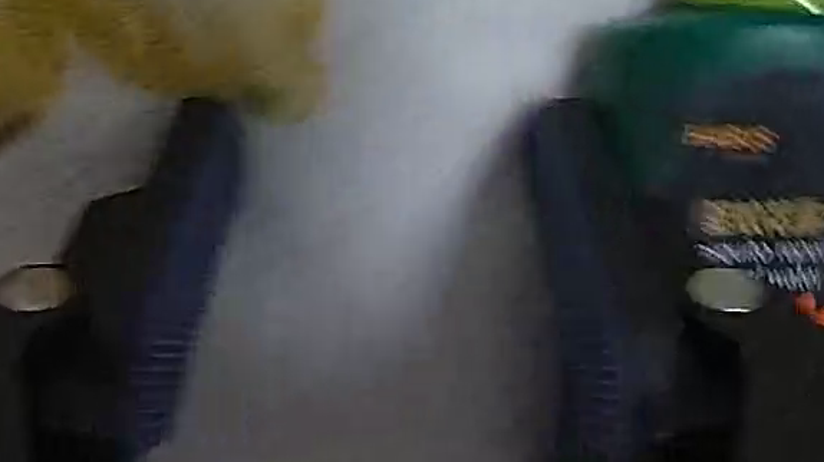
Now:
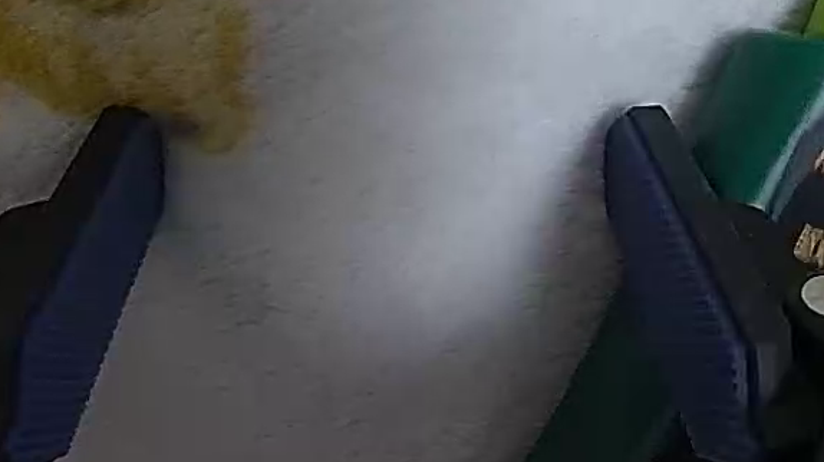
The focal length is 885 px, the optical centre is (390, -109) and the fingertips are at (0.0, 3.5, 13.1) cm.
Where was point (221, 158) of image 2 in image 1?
[298, 127]
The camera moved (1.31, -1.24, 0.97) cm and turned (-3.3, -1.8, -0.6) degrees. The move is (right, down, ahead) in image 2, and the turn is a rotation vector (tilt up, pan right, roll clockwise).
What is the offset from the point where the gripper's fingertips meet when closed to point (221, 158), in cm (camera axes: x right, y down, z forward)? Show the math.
Same point in image 1: (298, 127)
Lens distortion: small
With the camera's turn undone = (298, 127) rotated by (3.3, 1.8, 0.6) degrees = (325, 72)
Parallax in x = 325 − 221 = 104 px
Pixels from centre = 325 − 390 = -65 px
Depth = (focal length × move right − pixels from centre × move ahead) ÷ parallax = (885 × 1.31 − (-65) × 0.97) ÷ 104 = (1159.35 − (-63.05)) ÷ 104 = 1222.4 ÷ 104 = 11.8 cm
Right of the camera ≈ -2.3 cm
Down from the camera ≈ 3.7 cm
Offset = (right, down, depth) − fingertips = (-2.3, 3.7, 11.8) − (0.0, 3.5, 13.1) = (-2.3, 0.2, -1.3) cm
Is that point where the fingertips would close? maybe
